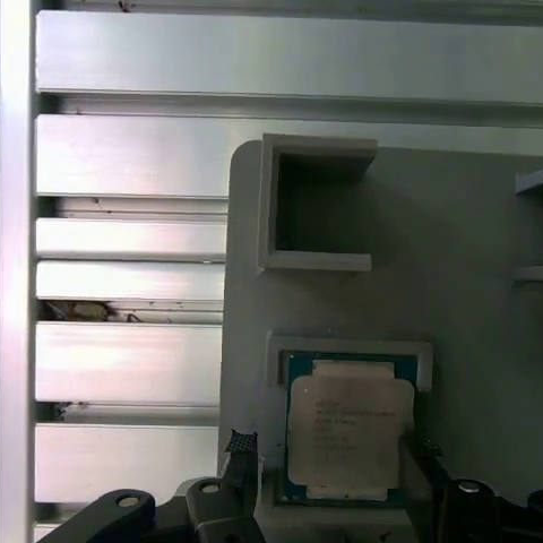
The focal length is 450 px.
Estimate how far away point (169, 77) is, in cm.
17.1
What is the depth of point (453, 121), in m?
0.175
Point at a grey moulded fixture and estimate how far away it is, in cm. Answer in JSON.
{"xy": [307, 172], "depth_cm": 15.2}
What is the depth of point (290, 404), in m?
0.155
